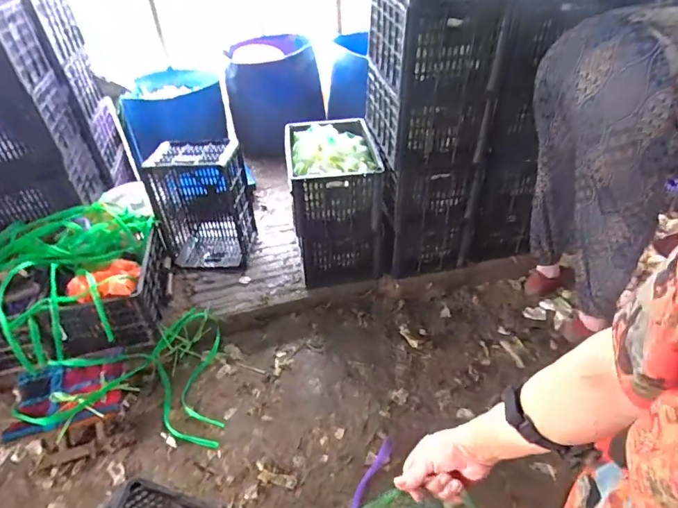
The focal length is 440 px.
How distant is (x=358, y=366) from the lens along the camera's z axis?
1391 millimetres

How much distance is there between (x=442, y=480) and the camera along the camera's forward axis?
1.820ft

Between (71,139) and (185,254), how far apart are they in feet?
1.790

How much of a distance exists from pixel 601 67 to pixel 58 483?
1.655 metres

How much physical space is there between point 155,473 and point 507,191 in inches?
51.48

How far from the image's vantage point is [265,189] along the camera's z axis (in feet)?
6.319

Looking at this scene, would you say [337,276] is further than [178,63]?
No

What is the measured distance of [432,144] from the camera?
1.228 meters

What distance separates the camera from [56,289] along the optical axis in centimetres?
126.5

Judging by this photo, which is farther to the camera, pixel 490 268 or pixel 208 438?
pixel 490 268

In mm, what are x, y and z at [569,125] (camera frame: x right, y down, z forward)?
(514, -286, 981)

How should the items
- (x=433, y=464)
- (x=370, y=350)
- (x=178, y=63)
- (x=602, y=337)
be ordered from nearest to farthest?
(x=602, y=337), (x=433, y=464), (x=370, y=350), (x=178, y=63)

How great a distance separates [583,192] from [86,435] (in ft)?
4.993

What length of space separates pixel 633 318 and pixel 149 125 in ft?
6.267

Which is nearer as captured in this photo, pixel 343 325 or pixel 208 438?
pixel 208 438

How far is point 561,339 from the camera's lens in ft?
4.750

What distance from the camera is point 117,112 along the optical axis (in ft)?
5.858

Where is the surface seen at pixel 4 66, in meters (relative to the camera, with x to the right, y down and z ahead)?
(-0.963, -0.539, 1.266)

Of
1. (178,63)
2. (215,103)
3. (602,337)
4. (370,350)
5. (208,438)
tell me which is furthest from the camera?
(178,63)

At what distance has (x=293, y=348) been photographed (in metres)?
1.467

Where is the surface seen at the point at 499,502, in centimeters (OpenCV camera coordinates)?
(40.2, 62.3, 110.0)

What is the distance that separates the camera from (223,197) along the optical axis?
1.666m

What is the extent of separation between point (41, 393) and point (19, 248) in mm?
442
